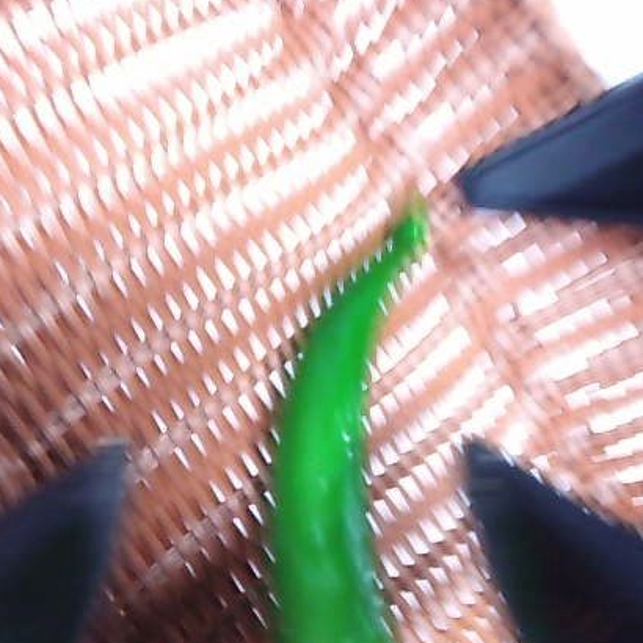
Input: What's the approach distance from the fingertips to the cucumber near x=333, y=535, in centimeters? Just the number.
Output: 0.9
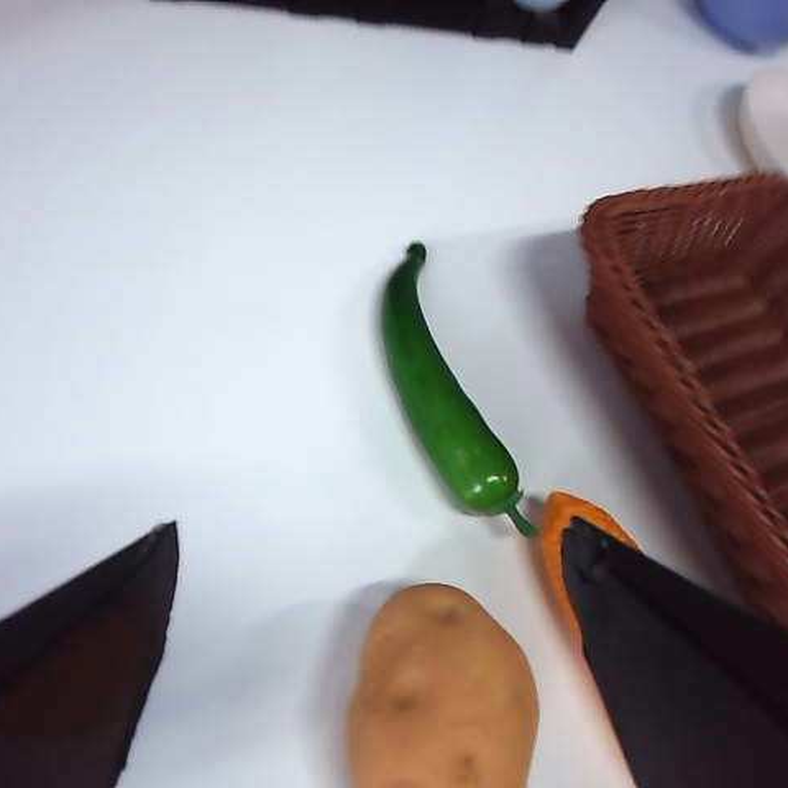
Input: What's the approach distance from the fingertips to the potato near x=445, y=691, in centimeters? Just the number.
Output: 7.6
